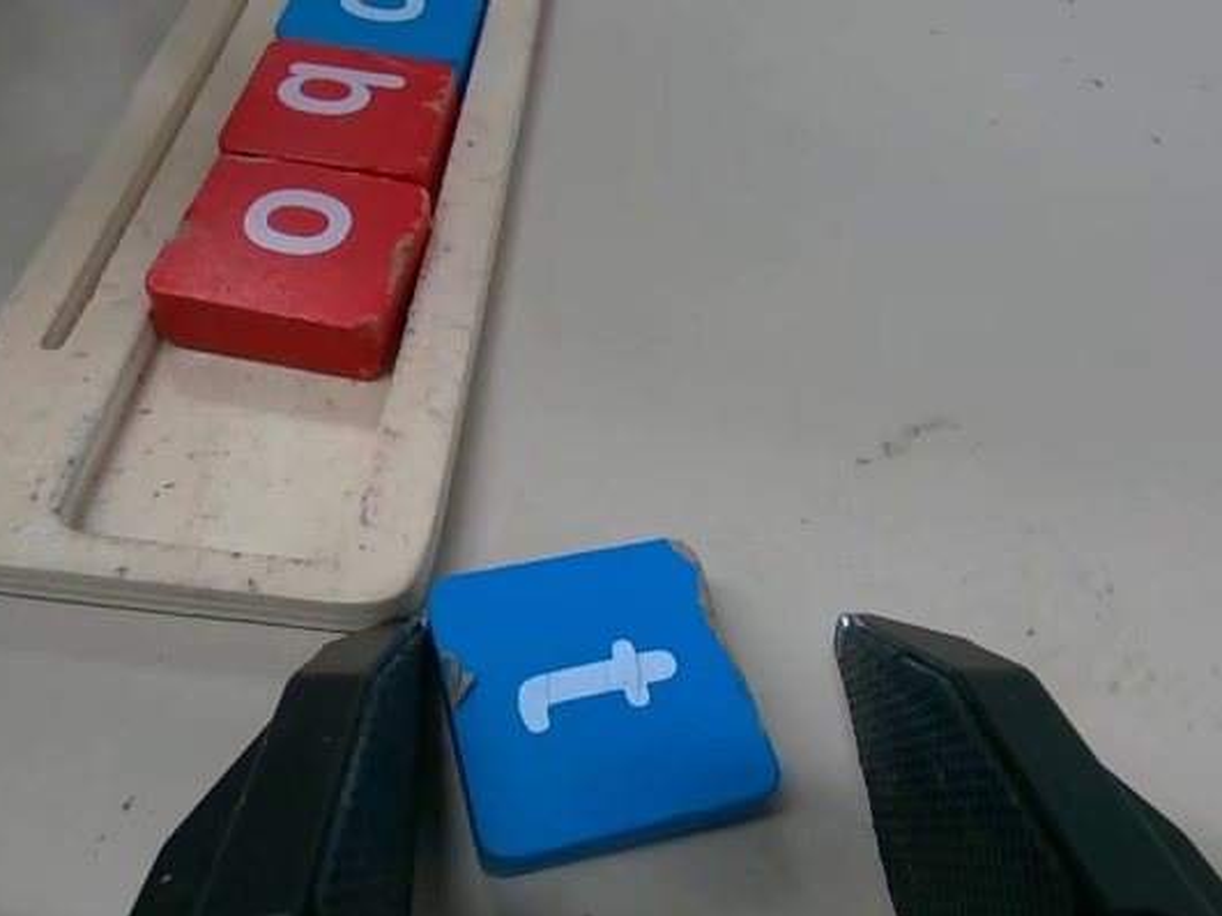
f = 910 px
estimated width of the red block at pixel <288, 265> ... 31 mm
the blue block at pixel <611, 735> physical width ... 29 mm
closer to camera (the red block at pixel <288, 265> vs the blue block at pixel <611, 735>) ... the blue block
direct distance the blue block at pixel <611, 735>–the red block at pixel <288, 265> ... 71 mm
